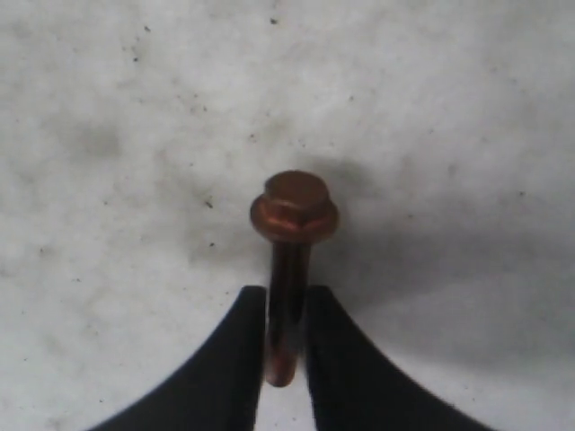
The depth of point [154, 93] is 11 cm.
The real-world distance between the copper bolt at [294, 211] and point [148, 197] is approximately 5 cm.
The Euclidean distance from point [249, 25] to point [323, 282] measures 7 cm.
